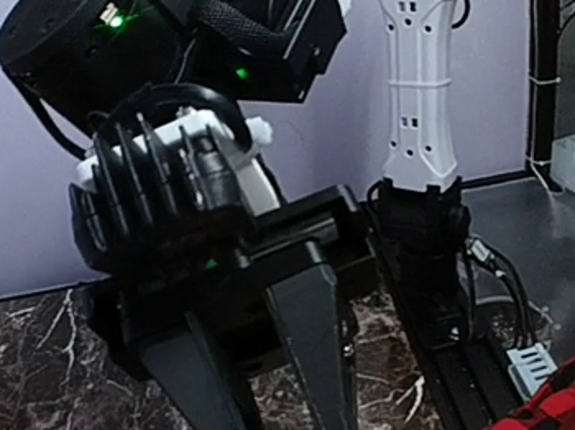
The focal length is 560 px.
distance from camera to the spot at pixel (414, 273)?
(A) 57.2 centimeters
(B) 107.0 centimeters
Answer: A
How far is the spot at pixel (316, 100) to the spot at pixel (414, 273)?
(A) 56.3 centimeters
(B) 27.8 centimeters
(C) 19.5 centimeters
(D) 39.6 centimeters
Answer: B
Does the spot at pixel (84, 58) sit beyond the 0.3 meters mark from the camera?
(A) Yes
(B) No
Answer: B
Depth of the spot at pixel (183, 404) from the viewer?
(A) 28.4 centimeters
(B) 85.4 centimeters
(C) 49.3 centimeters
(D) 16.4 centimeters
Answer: D
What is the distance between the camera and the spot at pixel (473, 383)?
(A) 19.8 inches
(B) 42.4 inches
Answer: A
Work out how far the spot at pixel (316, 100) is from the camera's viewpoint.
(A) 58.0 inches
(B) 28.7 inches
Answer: B
